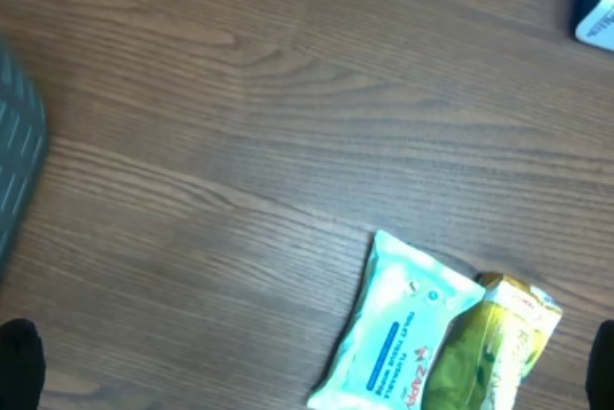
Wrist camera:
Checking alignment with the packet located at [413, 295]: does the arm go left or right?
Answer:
Right, judging by the image.
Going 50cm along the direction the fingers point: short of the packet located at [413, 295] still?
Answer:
nope
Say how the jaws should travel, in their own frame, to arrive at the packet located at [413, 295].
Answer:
You'd move 7.5cm right, 17.4cm down and 22.4cm forward.
